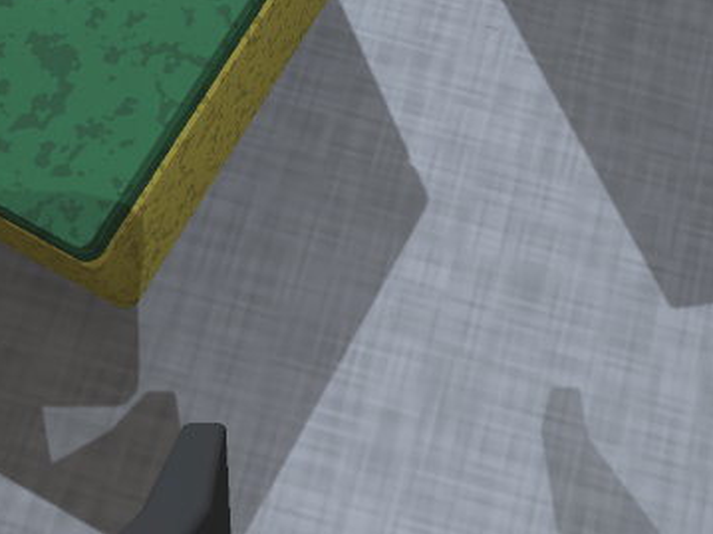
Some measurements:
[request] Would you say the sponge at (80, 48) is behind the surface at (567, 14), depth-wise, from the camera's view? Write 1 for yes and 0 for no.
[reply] 0
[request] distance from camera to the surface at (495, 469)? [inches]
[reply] 6.2
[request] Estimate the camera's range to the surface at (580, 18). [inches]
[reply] 7.6
